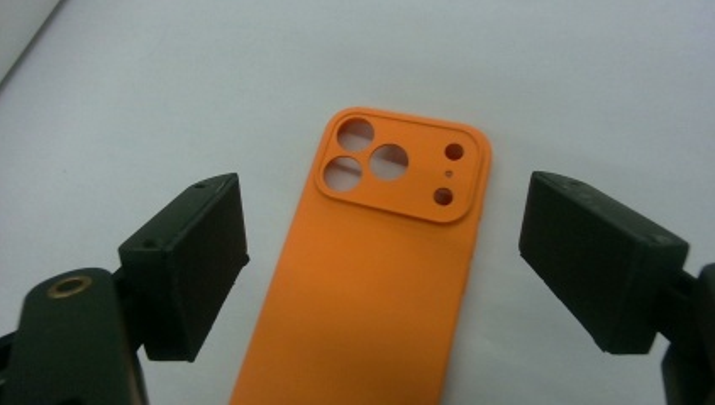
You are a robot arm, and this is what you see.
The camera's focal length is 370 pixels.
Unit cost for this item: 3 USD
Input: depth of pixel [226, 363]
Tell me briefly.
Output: Along the camera's viewing axis, pixel [226, 363] is 6.1 in out.
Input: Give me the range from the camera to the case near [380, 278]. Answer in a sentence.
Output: The photo places the case near [380, 278] at a depth of 5.7 in.
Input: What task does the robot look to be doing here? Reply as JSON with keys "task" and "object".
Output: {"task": "approaching to grasp", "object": "orange phone case"}
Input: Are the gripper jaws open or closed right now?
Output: The jaws are open, with a wide gap between them.
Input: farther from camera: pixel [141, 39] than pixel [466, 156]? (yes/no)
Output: Yes.
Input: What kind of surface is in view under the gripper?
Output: It's a plain, smooth white or light grey surface.
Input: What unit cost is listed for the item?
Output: 3 USD
